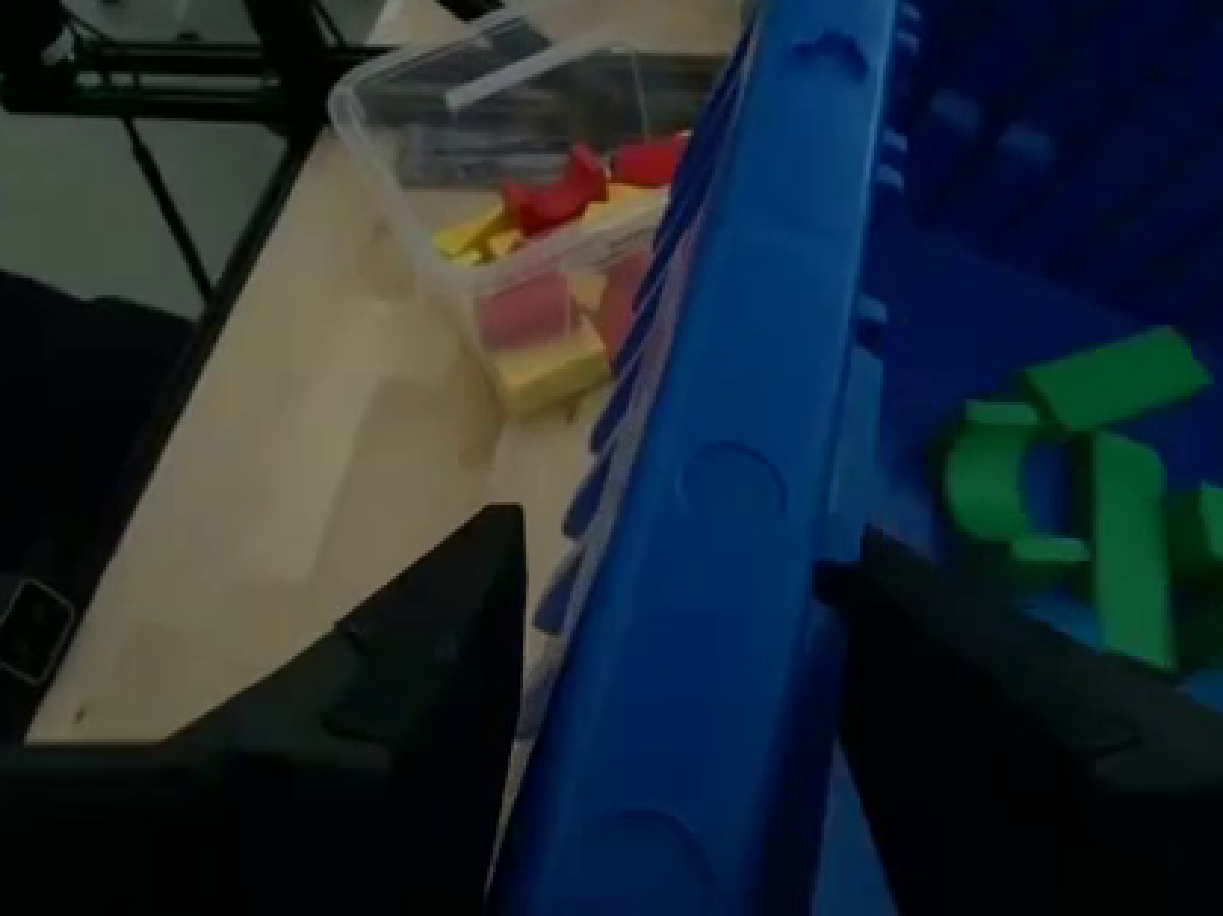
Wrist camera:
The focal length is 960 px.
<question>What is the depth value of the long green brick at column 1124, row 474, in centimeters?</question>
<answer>From the lens, the long green brick at column 1124, row 474 is about 21.6 centimetres away.</answer>
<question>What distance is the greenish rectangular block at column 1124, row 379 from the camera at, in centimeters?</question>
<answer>Measured from the camera, the greenish rectangular block at column 1124, row 379 is 22.6 centimetres away.</answer>
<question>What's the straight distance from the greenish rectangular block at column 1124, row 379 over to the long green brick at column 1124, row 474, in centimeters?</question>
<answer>From the greenish rectangular block at column 1124, row 379 to the long green brick at column 1124, row 474 it is 2.5 centimetres.</answer>
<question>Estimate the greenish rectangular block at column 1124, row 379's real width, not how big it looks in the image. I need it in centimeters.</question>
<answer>The estimated width of the greenish rectangular block at column 1124, row 379 is 1.8 centimetres.</answer>
